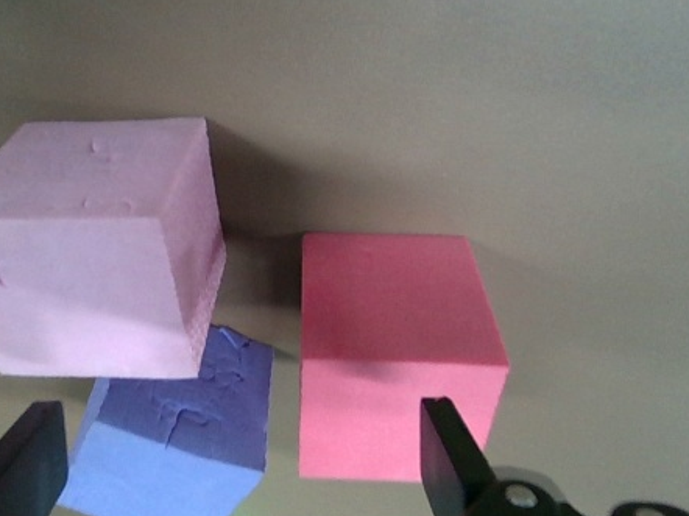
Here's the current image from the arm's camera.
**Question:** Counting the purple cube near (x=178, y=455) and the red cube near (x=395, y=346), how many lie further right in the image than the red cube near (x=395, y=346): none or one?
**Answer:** none

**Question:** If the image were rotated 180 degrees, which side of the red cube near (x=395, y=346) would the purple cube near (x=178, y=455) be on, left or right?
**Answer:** right

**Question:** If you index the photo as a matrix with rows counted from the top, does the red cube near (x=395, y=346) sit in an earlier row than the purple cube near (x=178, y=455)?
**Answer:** yes

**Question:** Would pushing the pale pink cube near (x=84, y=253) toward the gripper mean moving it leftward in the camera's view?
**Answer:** no

